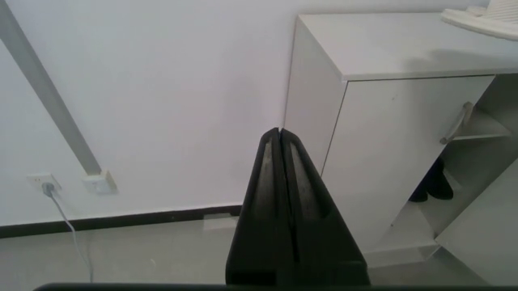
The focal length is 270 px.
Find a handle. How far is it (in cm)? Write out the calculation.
Location: (468, 106)
Opposite edges: (445, 144), (472, 104)
Span in pixels = sqrt((472 - 445)^2 + (144 - 104)^2) = 48 px
Actual span: about 8.7 cm
Depth = focal length * actual span / span in pixels = 270 * 8.7 / 48 = 48.9 cm
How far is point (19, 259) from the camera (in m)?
0.992
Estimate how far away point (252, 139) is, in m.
0.855
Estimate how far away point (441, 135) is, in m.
0.508
